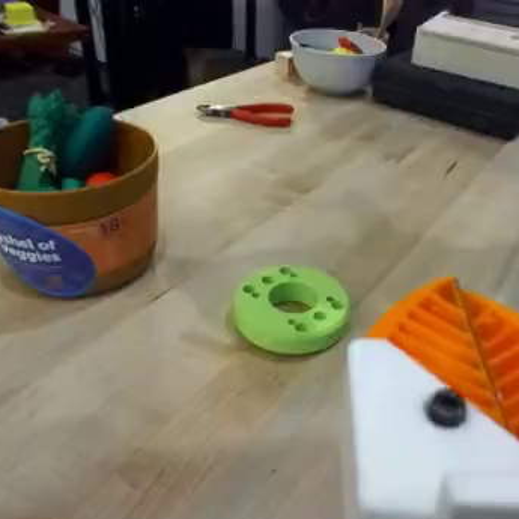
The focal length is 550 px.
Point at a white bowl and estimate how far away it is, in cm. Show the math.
Pixel: (334, 72)
Opposite edges: (293, 57), (374, 66)
Span in the image = sqrt((374 - 293)**2 + (66 - 57)**2) = 81 px
Real span ~ 12.3 cm
Distance = focal length * real span / span in the image = 550 * 12.3 / 81 = 83.5 cm
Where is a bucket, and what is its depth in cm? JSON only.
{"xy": [71, 235], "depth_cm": 38.0}
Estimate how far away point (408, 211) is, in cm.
58.3
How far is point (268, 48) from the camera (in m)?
2.57
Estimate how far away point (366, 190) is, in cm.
61.3
